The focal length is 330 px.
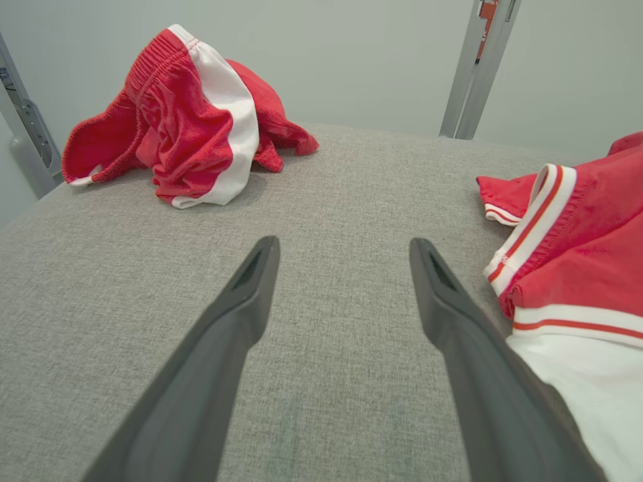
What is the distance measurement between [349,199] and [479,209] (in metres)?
0.11

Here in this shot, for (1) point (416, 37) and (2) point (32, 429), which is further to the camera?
(1) point (416, 37)

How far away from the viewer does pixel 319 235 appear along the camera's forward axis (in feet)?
0.79

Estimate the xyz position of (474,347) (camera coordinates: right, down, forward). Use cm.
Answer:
(3.2, 2.2, 6.8)

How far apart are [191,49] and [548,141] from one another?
743 mm

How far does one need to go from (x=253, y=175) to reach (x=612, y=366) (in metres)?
0.28

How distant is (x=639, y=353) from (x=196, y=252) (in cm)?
27.3

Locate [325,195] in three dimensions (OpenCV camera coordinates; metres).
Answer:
(0.004, -0.039, 0.277)

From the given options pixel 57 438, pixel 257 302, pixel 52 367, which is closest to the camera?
pixel 257 302

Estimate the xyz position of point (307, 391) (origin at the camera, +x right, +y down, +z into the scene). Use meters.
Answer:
(-0.007, 0.075, 0.164)

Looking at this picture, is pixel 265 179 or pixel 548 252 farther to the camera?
pixel 265 179

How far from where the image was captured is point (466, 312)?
75 mm

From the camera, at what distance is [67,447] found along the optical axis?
148 mm

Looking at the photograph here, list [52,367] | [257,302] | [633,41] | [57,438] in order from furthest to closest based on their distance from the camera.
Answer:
1. [633,41]
2. [52,367]
3. [57,438]
4. [257,302]

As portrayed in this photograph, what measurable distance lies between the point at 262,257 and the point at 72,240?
0.22m

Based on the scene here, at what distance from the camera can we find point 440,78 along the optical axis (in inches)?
24.78

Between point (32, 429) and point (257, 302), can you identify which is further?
point (32, 429)

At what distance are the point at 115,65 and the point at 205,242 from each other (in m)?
0.71

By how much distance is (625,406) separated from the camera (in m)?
0.14

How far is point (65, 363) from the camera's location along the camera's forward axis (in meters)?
0.17

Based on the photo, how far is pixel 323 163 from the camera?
0.32m

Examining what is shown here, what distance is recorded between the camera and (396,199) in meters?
0.28

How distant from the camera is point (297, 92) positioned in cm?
68.9
